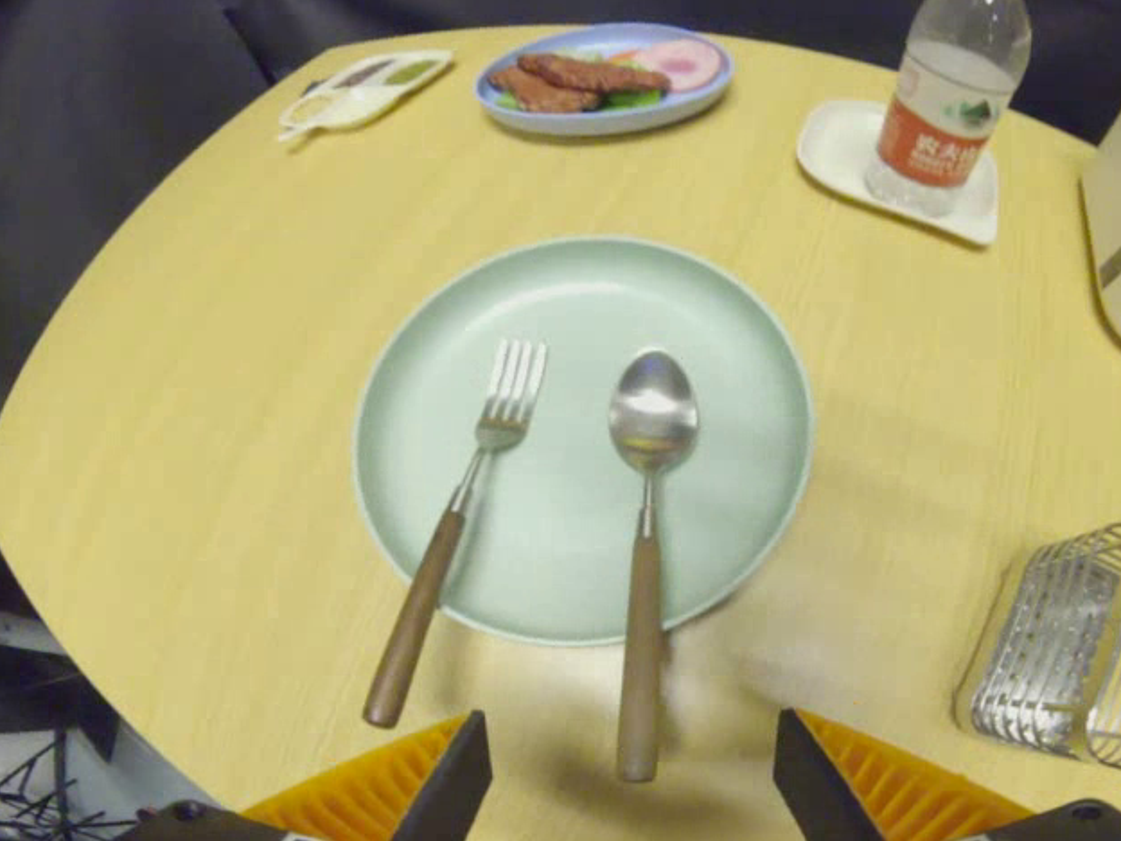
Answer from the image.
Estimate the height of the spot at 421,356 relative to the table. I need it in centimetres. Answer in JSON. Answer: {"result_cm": 1.5}
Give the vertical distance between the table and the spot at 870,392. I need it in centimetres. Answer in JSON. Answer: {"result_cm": 0.0}
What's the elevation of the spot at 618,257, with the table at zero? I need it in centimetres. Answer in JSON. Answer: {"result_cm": 2.2}
